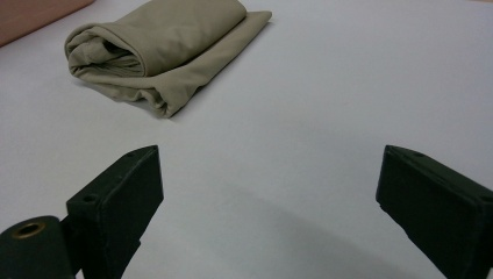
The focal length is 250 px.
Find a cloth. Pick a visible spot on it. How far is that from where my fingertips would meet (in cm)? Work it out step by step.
Where the fingertips would meet: pixel (266, 154), depth ~ 11.2 cm
Cloth: pixel (157, 49), depth ~ 20.8 cm
Ahead = object depth - fingertip depth = 20.8 - 11.2 = 9.6 cm
Right of the fingertips ~ -8.2 cm
Down from the fingertips ~ -8.1 cm
Straight-line distance = sqrt(ahead**2 + right**2 + down**2) = sqrt(9.6**2 + (-8.2)**2 + (-8.1)**2) = 15.0 cm
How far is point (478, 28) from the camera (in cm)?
24.4
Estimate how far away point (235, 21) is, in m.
0.270
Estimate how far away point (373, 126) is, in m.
0.181
